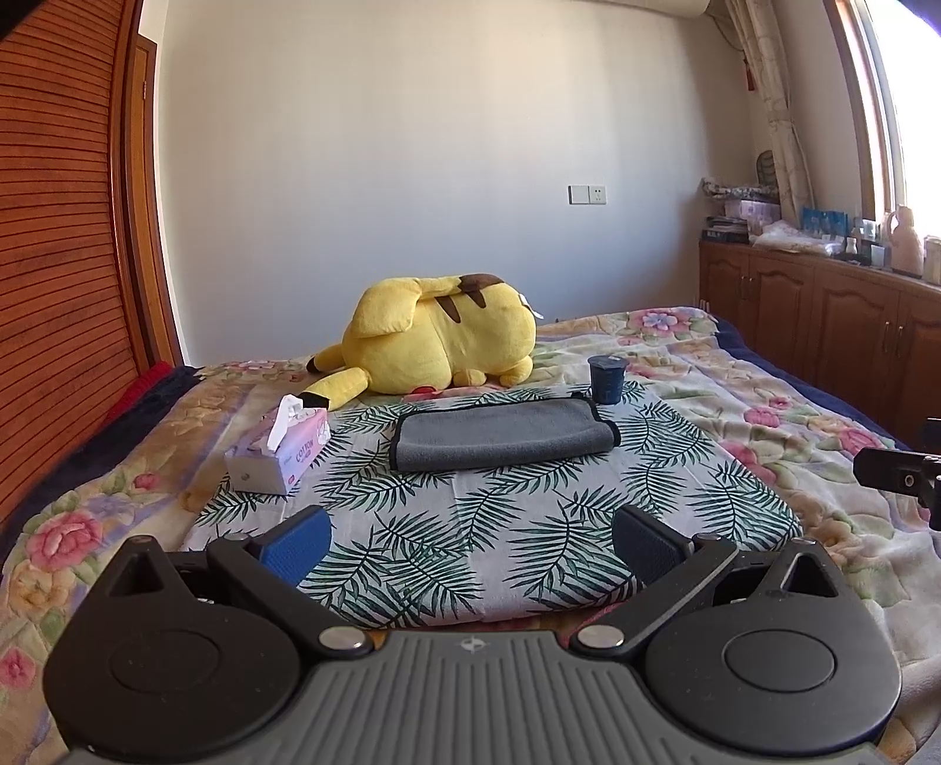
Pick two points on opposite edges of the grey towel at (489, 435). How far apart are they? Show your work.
Physical size ≈ 27.8 cm
Edge pixels: (391, 445), (613, 424)
Apparent size = √((613 − 391)² + (445 − 424)²) = 223 px
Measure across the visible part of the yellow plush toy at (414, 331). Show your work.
Physical size ≈ 20.9 cm
Edge pixels: (407, 278), (422, 387)
Apparent size = √((422 − 407)² + (387 − 278)²) = 110 px
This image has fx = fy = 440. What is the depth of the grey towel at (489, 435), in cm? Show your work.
Distance from the camera = focal length × physical size / apparent size = 440 × 27.8 / 223 = 54.9 cm
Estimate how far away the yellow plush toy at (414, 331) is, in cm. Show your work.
Distance from the camera = focal length × physical size / apparent size = 440 × 20.9 / 110 = 83.6 cm
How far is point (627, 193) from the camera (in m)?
1.66
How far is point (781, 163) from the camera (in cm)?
128.4
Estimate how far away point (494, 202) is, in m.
1.64
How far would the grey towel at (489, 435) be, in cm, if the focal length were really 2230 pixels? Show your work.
Distance from the camera = focal length × physical size / apparent size = 2230 × 27.8 / 223 = 278.0 cm
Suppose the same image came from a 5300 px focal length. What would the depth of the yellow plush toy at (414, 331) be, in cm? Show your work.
Distance from the camera = focal length × physical size / apparent size = 5300 × 20.9 / 110 = 1007.0 cm
